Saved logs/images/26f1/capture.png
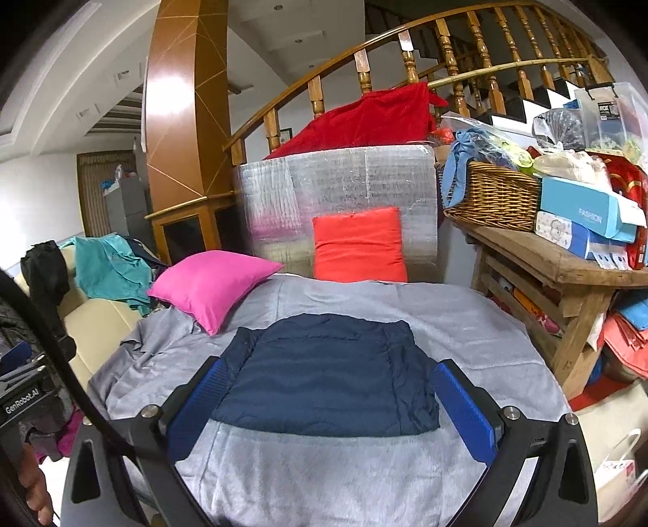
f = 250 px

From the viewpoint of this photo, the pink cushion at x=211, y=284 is 77.0 centimeters away.
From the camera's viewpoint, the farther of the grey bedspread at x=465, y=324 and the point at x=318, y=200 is the point at x=318, y=200.
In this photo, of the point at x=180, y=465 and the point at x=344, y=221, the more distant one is the point at x=344, y=221.
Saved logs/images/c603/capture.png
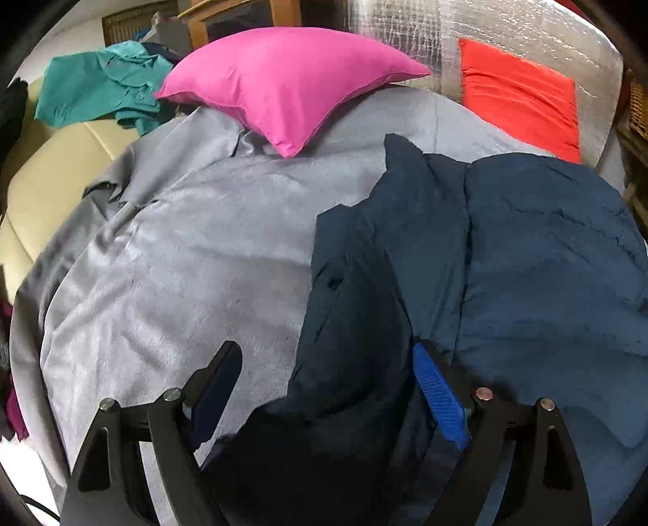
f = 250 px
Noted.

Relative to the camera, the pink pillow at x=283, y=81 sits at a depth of 23.1 centimeters.
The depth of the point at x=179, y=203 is 28.9 centimeters.
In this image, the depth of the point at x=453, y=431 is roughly 6.2 centimeters.
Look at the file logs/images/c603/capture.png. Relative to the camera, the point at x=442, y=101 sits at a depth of 35.0 centimeters.
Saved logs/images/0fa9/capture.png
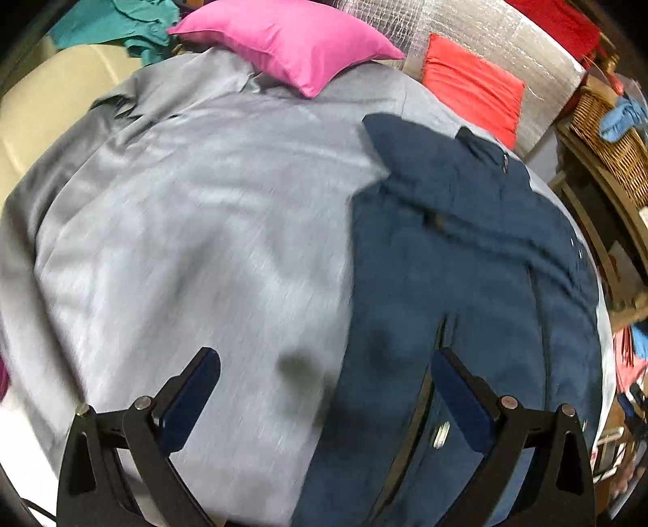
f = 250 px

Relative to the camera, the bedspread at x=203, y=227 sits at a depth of 18.6 centimeters.
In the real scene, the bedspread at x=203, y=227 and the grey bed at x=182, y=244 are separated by 2.2 centimeters, point to point.
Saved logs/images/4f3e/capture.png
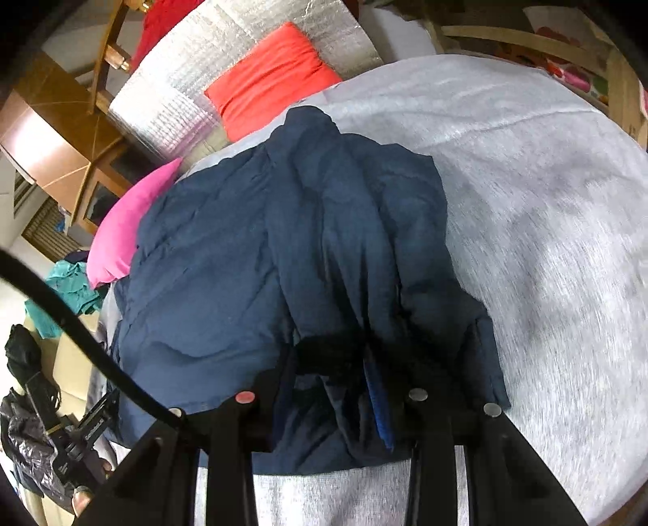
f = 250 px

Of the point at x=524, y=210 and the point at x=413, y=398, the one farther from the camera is the point at x=524, y=210.
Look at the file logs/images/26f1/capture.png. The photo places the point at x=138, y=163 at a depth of 359.4 centimeters.
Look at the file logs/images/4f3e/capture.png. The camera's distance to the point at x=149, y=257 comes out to 21.1 centimeters.
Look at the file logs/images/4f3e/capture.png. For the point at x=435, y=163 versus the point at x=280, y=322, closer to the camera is the point at x=280, y=322.
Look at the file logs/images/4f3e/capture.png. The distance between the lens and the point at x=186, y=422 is 6.6 centimeters.
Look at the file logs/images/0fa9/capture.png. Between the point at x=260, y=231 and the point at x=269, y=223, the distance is 1.1 centimeters.
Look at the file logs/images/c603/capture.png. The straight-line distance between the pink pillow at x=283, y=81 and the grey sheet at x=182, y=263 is 24.3 centimeters.
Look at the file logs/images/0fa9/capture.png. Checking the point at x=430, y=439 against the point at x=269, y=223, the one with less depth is the point at x=430, y=439.
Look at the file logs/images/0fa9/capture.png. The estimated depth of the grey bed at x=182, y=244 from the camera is 17.6 centimeters.
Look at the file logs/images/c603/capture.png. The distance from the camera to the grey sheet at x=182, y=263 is 21.5 centimeters.
